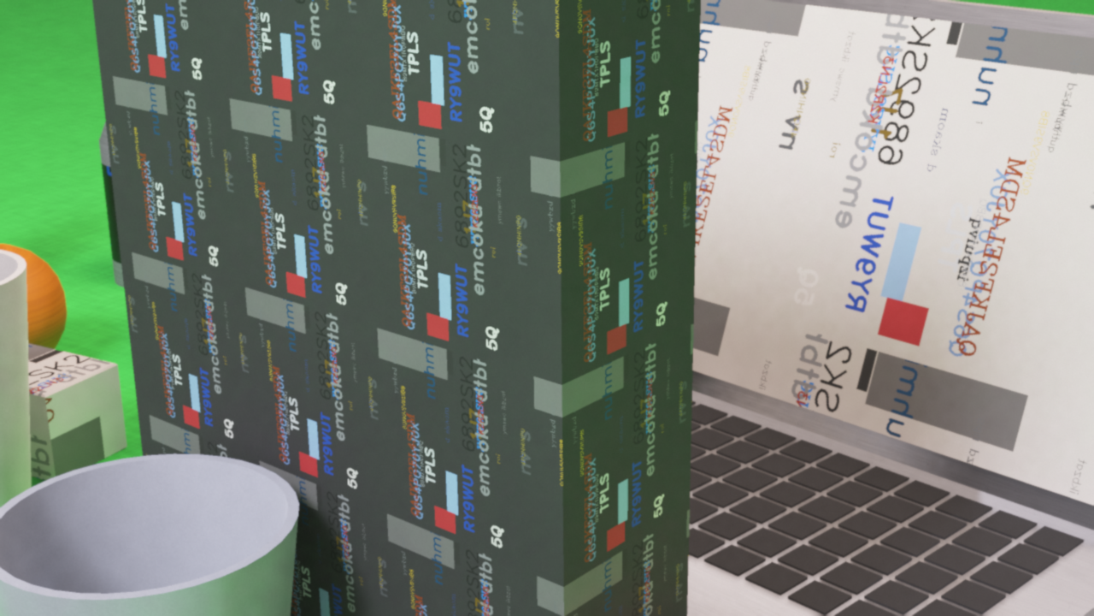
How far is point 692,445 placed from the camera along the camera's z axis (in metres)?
0.650

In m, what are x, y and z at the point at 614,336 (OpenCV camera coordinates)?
(0.017, 0.007, 0.375)

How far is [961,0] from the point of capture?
199.7 cm

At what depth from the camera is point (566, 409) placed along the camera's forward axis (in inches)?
14.40

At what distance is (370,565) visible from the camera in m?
0.431

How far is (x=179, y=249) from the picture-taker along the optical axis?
1.482ft

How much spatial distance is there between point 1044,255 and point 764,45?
17.3 cm

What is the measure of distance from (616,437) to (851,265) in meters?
0.298

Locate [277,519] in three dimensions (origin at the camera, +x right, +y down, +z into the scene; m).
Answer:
(-0.078, 0.061, 0.435)

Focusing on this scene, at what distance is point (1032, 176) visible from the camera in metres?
0.603

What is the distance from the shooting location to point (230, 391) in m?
0.454

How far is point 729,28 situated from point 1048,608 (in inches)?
12.49

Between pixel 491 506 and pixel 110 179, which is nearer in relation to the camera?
pixel 491 506

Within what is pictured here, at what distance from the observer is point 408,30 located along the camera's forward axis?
365 mm

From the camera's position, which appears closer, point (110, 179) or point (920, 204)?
point (920, 204)

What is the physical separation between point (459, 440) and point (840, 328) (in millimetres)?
306

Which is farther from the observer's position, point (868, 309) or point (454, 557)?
point (868, 309)

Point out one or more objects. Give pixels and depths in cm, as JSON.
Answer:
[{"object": "laptop", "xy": [893, 310], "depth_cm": 63.9}]
